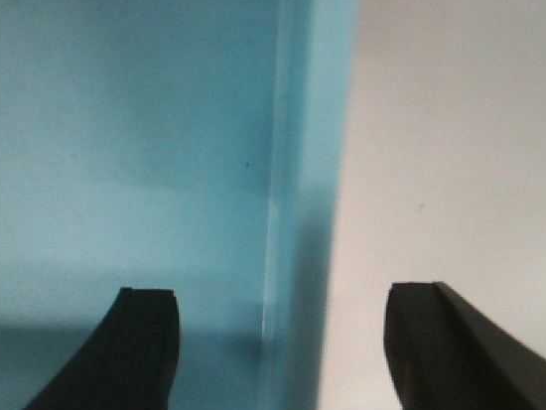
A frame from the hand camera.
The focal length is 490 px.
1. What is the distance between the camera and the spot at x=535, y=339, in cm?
20.0 cm.
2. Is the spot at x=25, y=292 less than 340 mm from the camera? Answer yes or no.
Yes.
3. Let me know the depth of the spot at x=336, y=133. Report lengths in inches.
6.9 in.
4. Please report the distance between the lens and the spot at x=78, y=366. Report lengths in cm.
8.5 cm.
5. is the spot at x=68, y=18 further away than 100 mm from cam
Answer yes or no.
Yes.
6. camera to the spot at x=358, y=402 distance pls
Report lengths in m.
0.221 m.
